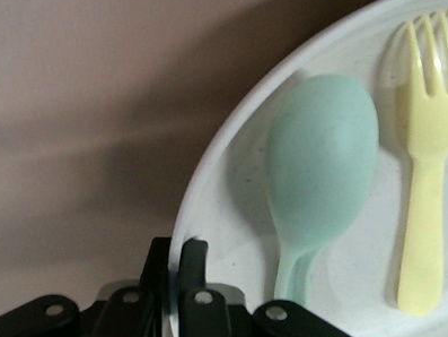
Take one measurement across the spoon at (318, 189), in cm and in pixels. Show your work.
Physical size ~ 3.3 cm
Opposite edges: (268, 189), (370, 189)
Size in the image = 370 - 268 = 102 px
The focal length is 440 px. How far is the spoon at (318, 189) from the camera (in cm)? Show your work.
Distance = focal length * physical size / size in the image = 440 * 3.3 / 102 = 14.2 cm
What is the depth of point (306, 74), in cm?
13.7
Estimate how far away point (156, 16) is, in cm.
13.1
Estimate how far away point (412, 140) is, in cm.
14.9
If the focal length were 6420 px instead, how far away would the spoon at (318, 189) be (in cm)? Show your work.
Distance = focal length * physical size / size in the image = 6420 * 3.3 / 102 = 207.7 cm
